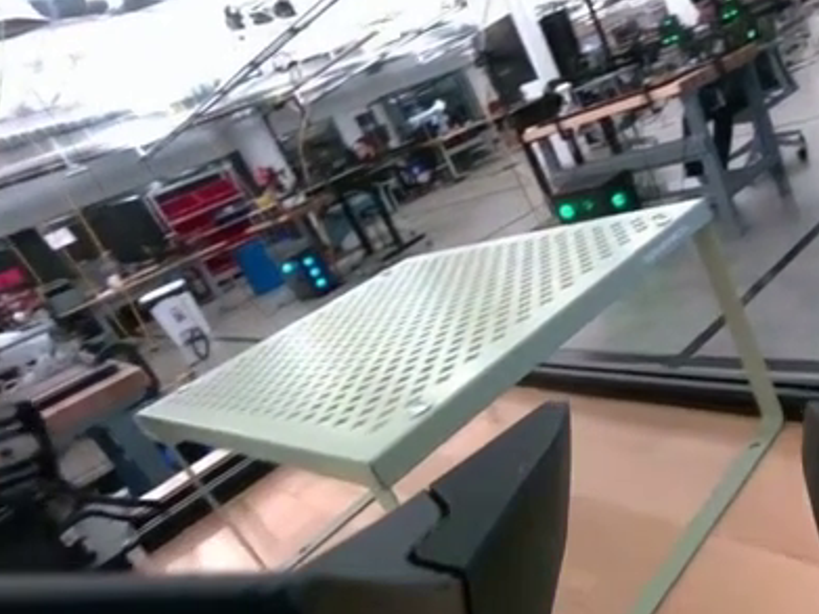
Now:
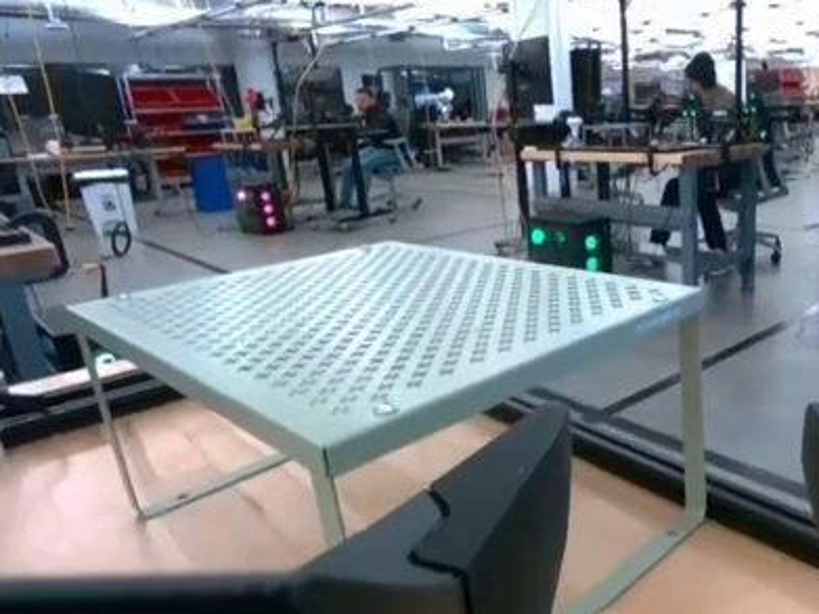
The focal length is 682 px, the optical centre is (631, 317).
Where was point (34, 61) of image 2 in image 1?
[70, 210]
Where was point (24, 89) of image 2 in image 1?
[71, 238]
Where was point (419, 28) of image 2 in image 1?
[391, 52]
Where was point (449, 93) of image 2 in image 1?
[440, 104]
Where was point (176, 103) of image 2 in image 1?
[202, 204]
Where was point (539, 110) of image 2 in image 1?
[527, 89]
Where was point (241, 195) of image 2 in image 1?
[287, 268]
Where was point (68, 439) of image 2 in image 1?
[195, 529]
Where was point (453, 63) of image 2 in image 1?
[434, 74]
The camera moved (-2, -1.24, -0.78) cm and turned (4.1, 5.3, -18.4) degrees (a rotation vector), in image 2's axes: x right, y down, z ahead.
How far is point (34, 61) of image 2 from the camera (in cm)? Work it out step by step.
Same point in image 1: (70, 210)
Lens distortion: small
Without the rotation = (70, 210) rotated by (-4.1, -5.3, 18.4) degrees = (29, 60)
Disparity in x = 29 - 34 = -5 px, too small to triangulate
Depth by eye ≈ 373.8 cm
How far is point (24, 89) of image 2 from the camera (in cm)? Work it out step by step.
Same point in image 1: (71, 238)
Lens distortion: small
Without the rotation = (71, 238) rotated by (-4.1, -5.3, 18.4) degrees = (19, 88)
Disparity in x = 19 - 24 = -5 px, too small to triangulate
Depth by eye ≈ 366.3 cm
